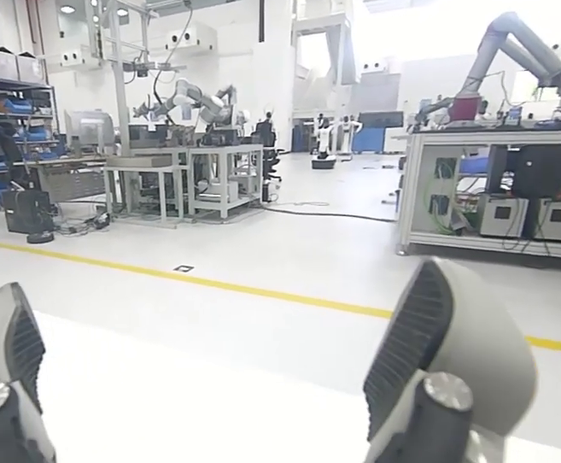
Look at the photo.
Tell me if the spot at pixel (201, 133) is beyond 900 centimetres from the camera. no
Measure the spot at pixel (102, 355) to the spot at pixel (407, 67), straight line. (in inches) 282.5 inches
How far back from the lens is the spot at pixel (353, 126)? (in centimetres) 697.4 centimetres
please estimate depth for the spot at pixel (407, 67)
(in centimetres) 676.8 centimetres
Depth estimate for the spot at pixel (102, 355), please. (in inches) 20.1 inches
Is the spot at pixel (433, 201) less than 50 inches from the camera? no
